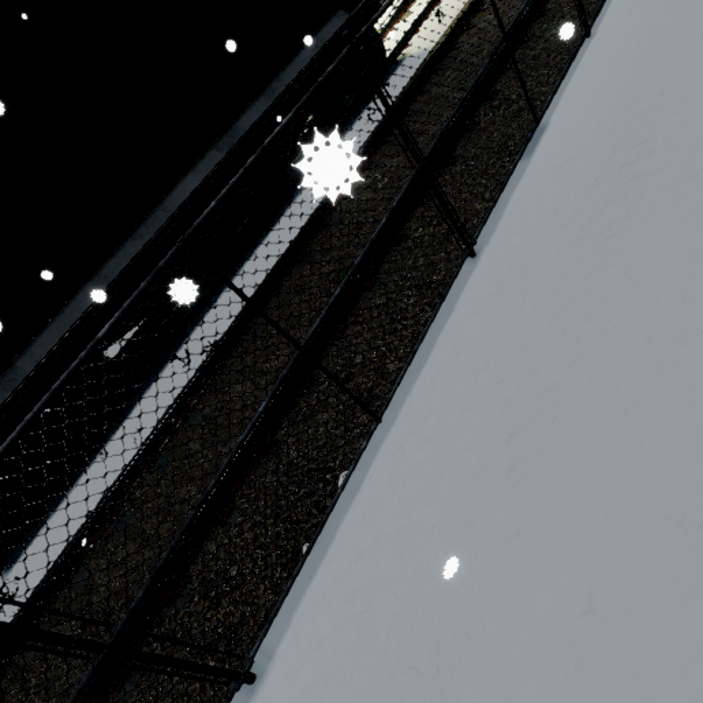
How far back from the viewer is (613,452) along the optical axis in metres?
2.77

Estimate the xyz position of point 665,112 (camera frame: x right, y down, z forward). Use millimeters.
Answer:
(3117, -2352, 4256)

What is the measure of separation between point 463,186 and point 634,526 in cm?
421

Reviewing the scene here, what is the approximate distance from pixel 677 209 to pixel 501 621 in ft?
12.0

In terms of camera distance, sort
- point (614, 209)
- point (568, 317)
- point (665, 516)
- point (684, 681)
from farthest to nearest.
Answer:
point (614, 209) > point (568, 317) > point (665, 516) > point (684, 681)

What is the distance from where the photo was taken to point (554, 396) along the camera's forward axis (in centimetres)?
330

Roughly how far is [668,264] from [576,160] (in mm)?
1686

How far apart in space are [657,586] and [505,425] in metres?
1.42

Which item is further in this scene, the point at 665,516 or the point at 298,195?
the point at 298,195

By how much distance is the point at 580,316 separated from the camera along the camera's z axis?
3.62 metres

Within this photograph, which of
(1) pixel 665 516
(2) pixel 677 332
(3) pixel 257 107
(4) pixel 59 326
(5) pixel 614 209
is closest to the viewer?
(1) pixel 665 516

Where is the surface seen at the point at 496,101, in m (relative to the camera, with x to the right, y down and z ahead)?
(2.04, -3.46, 6.16)

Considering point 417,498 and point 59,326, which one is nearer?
point 417,498

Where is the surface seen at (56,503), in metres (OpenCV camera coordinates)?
(-4.44, 2.32, 6.82)

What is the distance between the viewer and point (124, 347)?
9441mm

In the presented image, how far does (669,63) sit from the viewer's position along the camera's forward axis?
15.0 feet

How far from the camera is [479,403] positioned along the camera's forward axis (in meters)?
3.55

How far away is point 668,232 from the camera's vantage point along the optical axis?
11.8 ft

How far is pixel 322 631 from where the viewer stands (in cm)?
300

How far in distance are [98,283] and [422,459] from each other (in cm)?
599

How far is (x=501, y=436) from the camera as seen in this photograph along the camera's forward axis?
3.32 metres

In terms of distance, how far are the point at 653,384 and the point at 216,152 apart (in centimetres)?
783

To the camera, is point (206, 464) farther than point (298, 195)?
No
